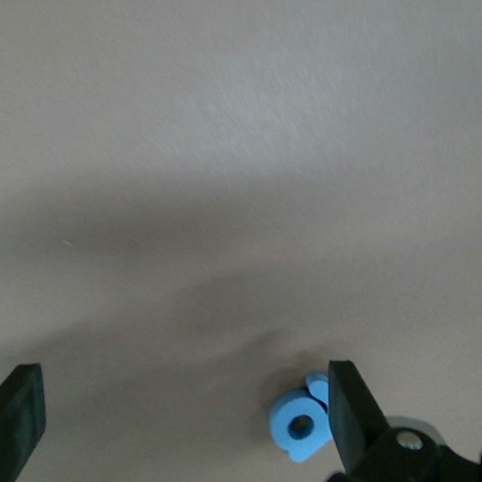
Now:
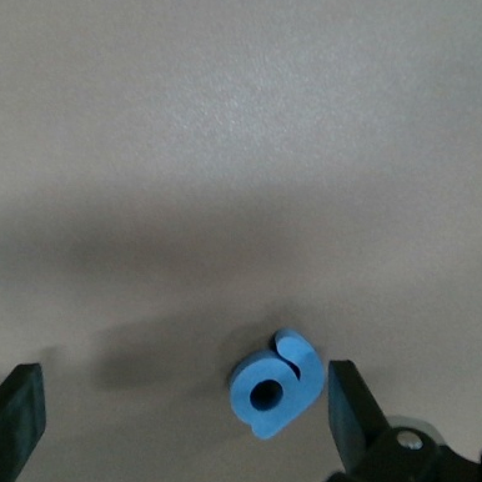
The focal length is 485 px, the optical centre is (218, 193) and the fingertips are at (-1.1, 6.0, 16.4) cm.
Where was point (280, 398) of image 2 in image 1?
[311, 430]
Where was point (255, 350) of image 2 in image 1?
[290, 389]
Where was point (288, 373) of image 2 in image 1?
[318, 409]
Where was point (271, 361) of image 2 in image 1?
[304, 400]
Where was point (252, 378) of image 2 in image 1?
[289, 414]
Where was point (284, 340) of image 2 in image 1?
[315, 383]
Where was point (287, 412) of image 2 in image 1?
[317, 440]
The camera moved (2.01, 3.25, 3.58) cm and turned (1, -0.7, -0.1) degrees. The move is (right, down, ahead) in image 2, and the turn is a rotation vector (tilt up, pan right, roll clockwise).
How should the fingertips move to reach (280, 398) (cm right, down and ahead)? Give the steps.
Match in image 1: (311, 430)
Lens distortion: small
Corrected for the turn = (311, 430) rotated by (-1, 0.7, 0.1) degrees = (318, 441)
Disparity in y = 441 − 398 = 43 px
Pixels from centre = 441 − 193 = 248 px
Depth = (focal length × move down − pixels from centre × move ahead) / disparity = (485 × 3.25 − 248 × 3.58) / 43 = (1576.25 − 887.84) / 43 = 688.41 / 43 = 16.0 cm
Right of the camera = (x − centre x) × depth / focal length = (280 − 218) × 16.0 / 485 = 2.0 cm
Down from the camera = (y − centre y) × depth / focal length = (398 − 193) × 16.0 / 485 = 6.8 cm
From the fingertips = (right, down, depth) − fingertips = (2.0, 6.8, 16.0) − (-1.1, 6.0, 16.4) = (3.1, 0.8, -0.4) cm
If I closed now, would that point be between the fingertips? maybe
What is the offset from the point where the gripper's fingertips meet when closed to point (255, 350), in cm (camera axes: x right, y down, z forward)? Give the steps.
Match in image 1: (290, 389)
Lens distortion: small
Corrected for the turn = (290, 389) rotated by (-1, 0.7, 0.1) degrees = (296, 399)
Disparity in y = 399 − 350 = 49 px
Pixels from centre = 399 − 193 = 206 px
Depth = (focal length × move down − pixels from centre × move ahead) / disparity = (485 × 3.25 − 206 × 3.58) / 49 = (1576.25 − 737.48) / 49 = 838.77 / 49 = 17.1 cm
Right of the camera = (x − centre x) × depth / focal length = (255 − 218) × 17.1 / 485 = 1.3 cm
Down from the camera = (y − centre y) × depth / focal length = (350 − 193) × 17.1 / 485 = 5.5 cm
From the fingertips = (right, down, depth) − fingertips = (1.3, 5.5, 17.1) − (-1.1, 6.0, 16.4) = (2.4, -0.5, 0.7) cm
If I closed now, would that point be between the fingertips? maybe
